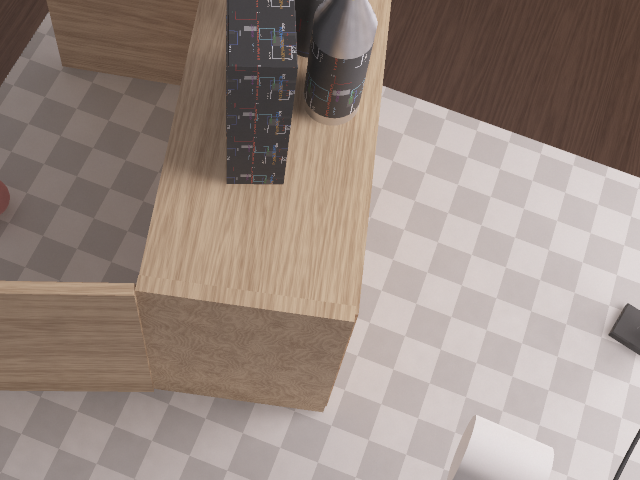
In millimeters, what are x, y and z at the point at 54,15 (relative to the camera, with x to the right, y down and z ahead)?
(-372, -315, 1355)

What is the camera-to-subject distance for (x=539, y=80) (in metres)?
2.695

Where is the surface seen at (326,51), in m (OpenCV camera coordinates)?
(0.007, -0.188, 0.966)

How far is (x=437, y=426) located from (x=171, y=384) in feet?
1.155

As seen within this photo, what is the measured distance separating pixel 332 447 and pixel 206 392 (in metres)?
0.177

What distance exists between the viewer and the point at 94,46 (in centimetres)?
140.7

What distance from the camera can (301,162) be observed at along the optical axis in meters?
1.053

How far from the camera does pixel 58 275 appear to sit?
131.6cm

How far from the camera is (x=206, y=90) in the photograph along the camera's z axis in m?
1.082

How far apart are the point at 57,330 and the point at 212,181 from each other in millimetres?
235

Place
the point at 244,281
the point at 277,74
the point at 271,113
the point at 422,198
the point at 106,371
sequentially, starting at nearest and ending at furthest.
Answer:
the point at 277,74 < the point at 271,113 < the point at 244,281 < the point at 106,371 < the point at 422,198

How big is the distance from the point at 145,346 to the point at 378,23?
1.533 feet

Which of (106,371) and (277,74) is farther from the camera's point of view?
(106,371)

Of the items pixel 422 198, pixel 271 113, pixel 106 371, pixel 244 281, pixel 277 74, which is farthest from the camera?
pixel 422 198

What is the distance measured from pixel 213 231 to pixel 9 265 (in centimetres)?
44.2

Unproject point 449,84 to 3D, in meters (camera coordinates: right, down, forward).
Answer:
(0.357, -0.428, 2.660)

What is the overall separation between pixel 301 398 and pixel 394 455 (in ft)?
0.477

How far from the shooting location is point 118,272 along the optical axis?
1.326 meters

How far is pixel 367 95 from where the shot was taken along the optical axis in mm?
1100

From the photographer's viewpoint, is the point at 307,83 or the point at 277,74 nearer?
the point at 277,74

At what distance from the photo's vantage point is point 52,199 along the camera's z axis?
1.366 metres

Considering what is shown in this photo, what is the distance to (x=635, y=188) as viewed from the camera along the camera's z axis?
146.6 centimetres
